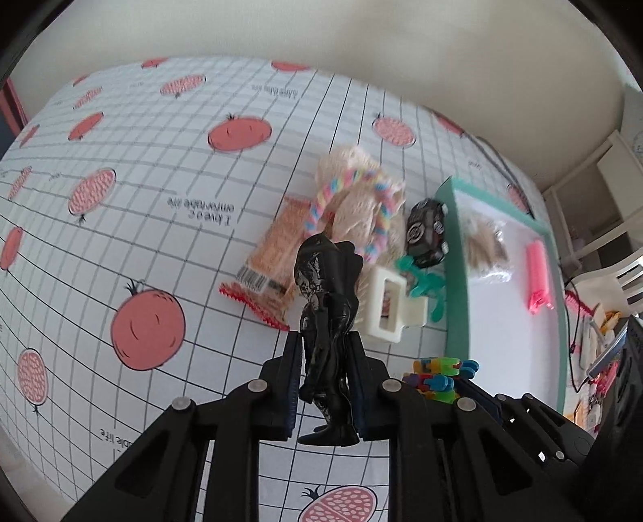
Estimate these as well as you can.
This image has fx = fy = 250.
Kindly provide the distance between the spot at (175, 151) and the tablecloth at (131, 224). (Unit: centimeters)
The spot at (175, 151) and the tablecloth at (131, 224) are 9.2 centimeters apart.
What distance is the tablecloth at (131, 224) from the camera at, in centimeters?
From the lens, the tablecloth at (131, 224) is about 17.3 centimeters away.
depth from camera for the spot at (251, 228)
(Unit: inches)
The spot at (251, 228) sits 7.7 inches from the camera.
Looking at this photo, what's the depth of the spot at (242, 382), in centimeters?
Seen from the camera, the spot at (242, 382) lies at a depth of 15.0 centimeters.
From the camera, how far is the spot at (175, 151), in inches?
Measured from the camera, the spot at (175, 151) is 8.3 inches away.
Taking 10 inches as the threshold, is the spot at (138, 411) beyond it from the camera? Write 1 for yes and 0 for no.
0
